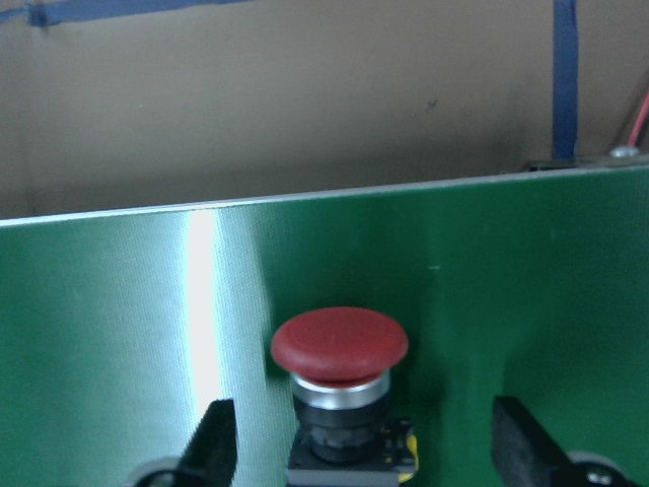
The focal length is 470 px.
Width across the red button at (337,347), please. 0.026 meters
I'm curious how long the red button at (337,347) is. 0.041 meters
